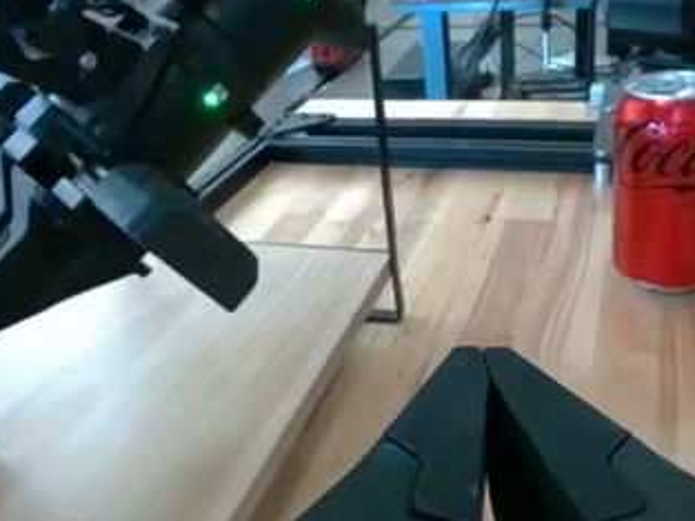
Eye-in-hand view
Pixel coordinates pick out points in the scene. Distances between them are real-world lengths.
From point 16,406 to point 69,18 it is 18.7 centimeters.
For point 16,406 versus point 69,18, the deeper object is point 16,406.
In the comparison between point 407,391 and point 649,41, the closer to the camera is point 407,391.
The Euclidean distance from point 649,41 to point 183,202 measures 41.4 centimeters.
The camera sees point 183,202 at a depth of 23.0 centimeters.
